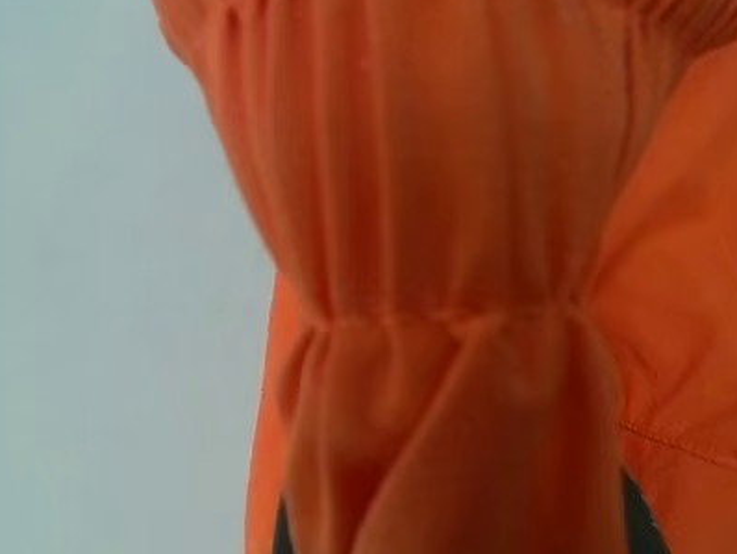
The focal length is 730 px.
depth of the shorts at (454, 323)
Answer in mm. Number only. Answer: 69
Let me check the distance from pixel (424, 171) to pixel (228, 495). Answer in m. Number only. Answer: 0.19
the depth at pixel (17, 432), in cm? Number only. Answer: 27
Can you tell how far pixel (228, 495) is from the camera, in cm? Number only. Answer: 23
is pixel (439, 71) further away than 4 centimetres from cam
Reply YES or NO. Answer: YES.
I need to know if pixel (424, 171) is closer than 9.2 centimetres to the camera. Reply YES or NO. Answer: YES.
